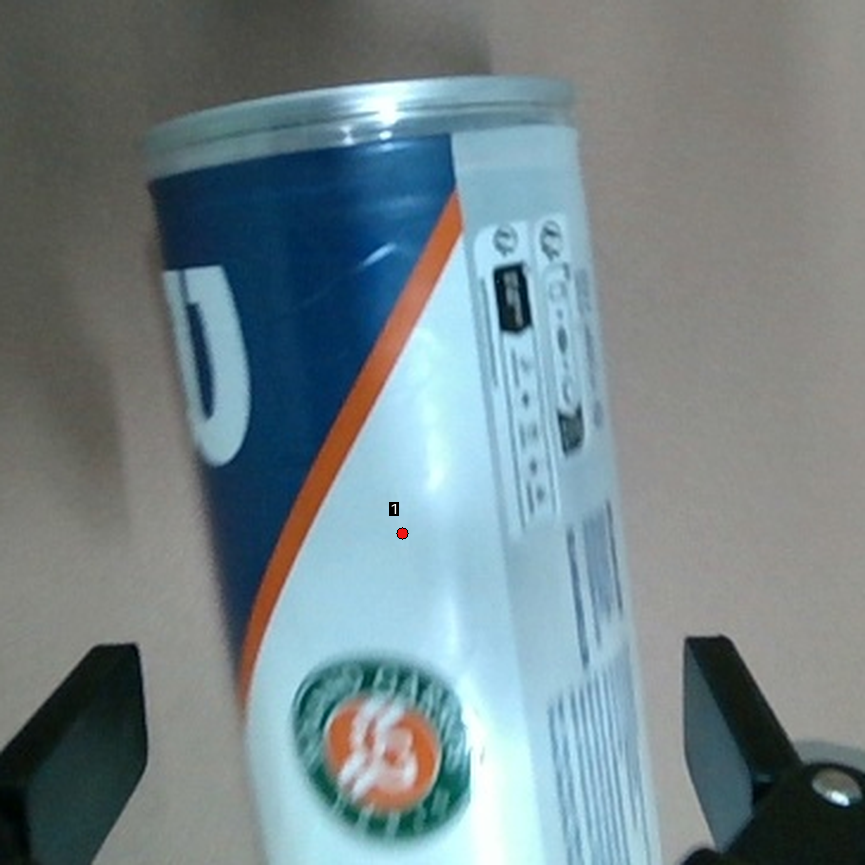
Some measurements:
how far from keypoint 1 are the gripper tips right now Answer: 4.2 centimetres.
